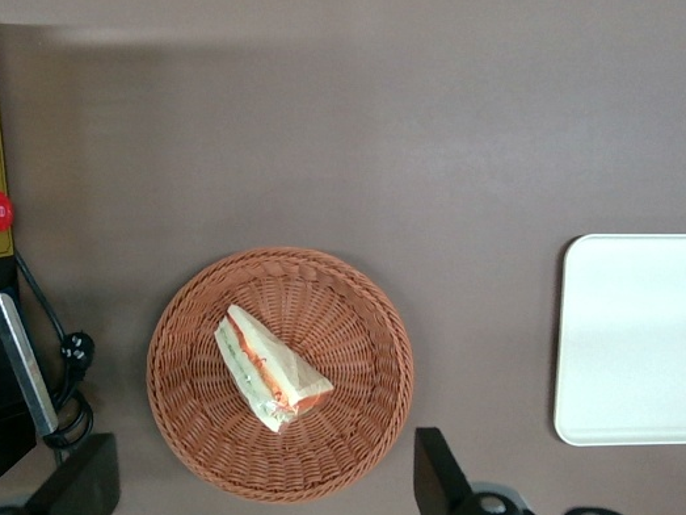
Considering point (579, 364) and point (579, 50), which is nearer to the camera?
point (579, 50)

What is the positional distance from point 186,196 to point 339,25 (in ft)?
0.85

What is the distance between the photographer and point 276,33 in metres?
0.57

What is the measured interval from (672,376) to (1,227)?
79.4 centimetres

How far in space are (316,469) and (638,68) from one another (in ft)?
1.96

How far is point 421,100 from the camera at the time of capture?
58.7 centimetres

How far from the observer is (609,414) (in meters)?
0.64

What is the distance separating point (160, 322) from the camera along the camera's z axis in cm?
54.2

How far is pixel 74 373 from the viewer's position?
57.8cm

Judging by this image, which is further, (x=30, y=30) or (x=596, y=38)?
(x=596, y=38)

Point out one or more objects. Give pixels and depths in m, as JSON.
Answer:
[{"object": "tray", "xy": [656, 339], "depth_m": 0.634}, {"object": "basket", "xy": [361, 444], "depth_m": 0.587}, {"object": "sandwich", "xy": [269, 372], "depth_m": 0.509}]

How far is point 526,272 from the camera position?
61.7cm

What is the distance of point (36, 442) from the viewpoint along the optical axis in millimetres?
587

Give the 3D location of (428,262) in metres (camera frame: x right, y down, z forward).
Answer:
(0.101, 0.006, 0.608)

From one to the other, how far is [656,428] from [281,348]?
491 millimetres

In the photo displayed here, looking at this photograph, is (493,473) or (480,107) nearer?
(480,107)

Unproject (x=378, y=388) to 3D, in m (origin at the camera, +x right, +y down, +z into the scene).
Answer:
(0.041, 0.153, 0.595)

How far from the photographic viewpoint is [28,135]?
0.56 meters
